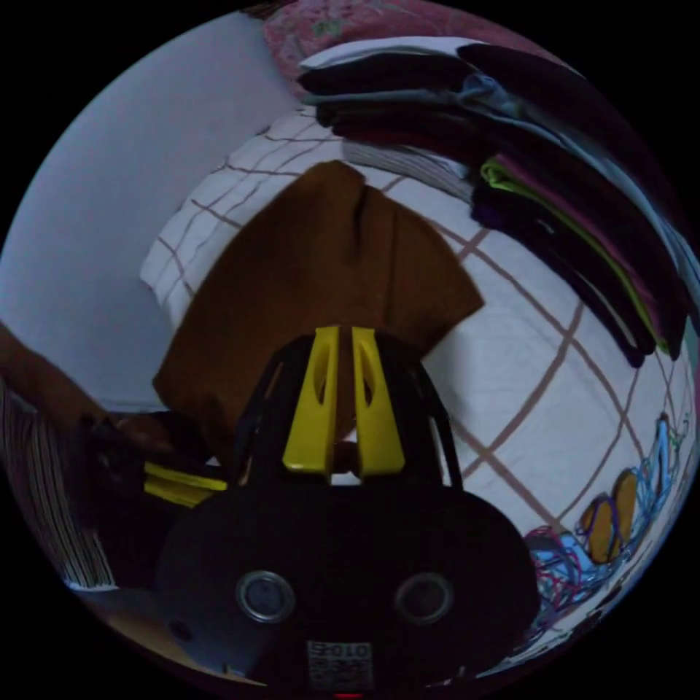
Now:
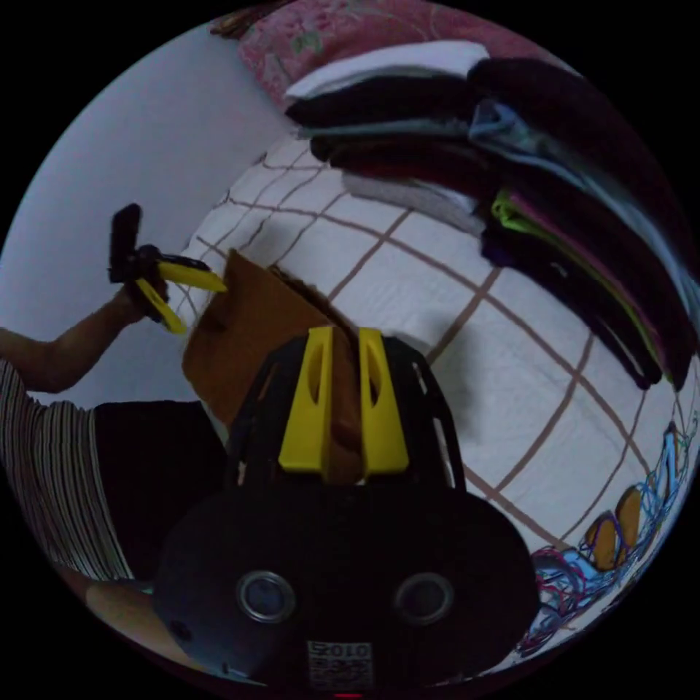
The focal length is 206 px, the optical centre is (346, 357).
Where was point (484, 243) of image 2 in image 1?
[474, 206]
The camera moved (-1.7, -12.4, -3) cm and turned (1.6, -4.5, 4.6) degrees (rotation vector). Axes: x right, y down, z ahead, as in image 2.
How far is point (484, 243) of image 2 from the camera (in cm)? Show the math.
Match in image 1: (474, 206)
Lens distortion: too large to triangulate
Depth ≈ 38.6 cm
